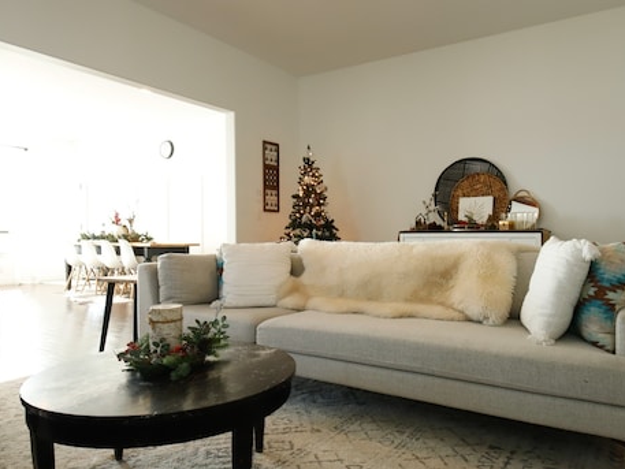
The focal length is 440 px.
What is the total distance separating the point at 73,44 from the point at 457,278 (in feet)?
11.9

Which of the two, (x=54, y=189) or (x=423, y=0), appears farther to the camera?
(x=54, y=189)

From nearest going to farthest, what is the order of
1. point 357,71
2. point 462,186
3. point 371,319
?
point 371,319 < point 462,186 < point 357,71

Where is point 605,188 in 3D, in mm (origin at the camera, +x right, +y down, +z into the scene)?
(2876, -457, 4079)

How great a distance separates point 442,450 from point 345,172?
4481mm

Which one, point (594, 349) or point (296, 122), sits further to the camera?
point (296, 122)

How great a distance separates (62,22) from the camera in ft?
12.4

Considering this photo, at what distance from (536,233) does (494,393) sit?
2.75 meters

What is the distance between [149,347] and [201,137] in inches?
269

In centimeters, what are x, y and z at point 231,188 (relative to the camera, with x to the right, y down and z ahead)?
(-94, -55, 532)

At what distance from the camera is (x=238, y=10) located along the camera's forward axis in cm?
441

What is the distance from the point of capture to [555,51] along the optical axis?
14.4 feet

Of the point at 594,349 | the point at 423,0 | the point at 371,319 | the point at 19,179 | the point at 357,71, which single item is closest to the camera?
the point at 594,349

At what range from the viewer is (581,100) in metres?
4.22

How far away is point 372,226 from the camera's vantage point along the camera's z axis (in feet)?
18.4

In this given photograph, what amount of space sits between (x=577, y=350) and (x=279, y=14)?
13.6 ft

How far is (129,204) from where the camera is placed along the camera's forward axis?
355 inches

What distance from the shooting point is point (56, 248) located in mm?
9433

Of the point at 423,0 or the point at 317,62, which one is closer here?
the point at 423,0

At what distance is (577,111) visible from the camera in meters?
4.23

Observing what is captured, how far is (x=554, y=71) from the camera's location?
438 cm

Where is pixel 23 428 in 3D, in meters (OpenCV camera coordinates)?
(-1.32, 0.90, 2.10)

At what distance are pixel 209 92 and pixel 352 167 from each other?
196 cm
